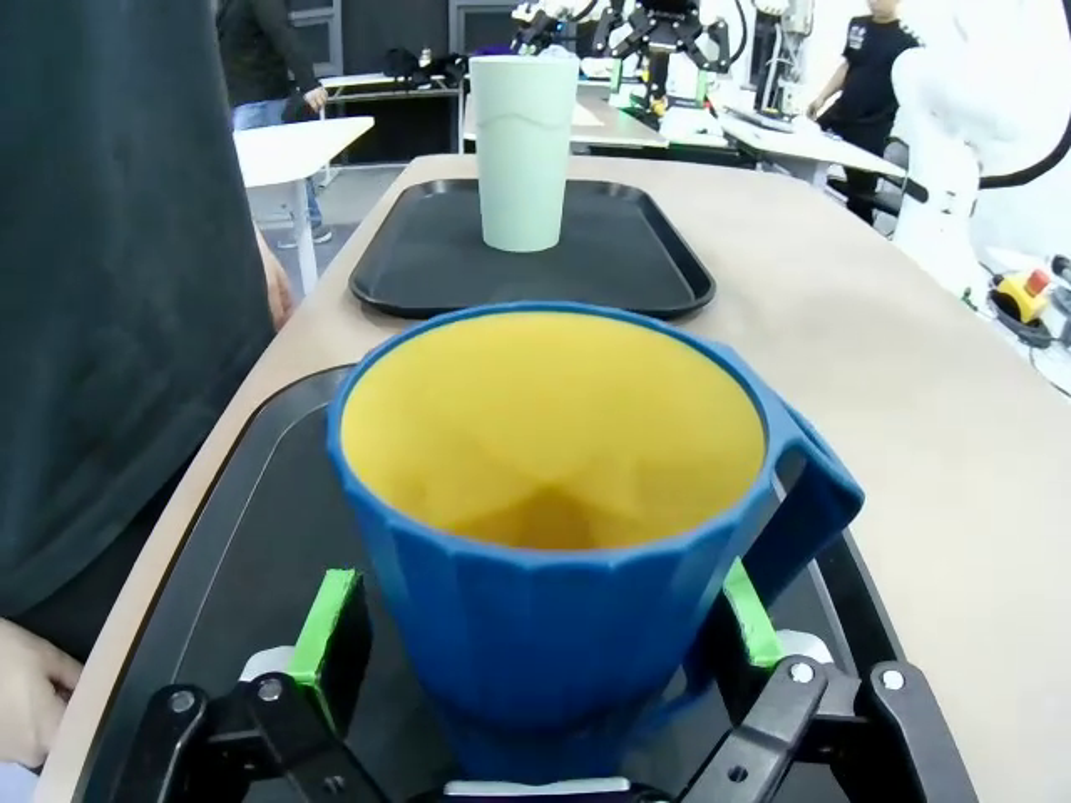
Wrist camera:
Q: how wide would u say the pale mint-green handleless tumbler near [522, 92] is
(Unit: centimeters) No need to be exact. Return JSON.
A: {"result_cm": 7}
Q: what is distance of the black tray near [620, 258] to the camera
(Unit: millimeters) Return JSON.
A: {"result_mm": 485}
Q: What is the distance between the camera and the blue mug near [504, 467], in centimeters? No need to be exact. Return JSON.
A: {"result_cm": 14}
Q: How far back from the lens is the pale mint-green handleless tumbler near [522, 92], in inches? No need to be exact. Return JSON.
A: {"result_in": 16}
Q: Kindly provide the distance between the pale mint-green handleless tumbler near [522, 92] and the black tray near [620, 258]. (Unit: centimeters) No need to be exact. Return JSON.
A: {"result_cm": 16}
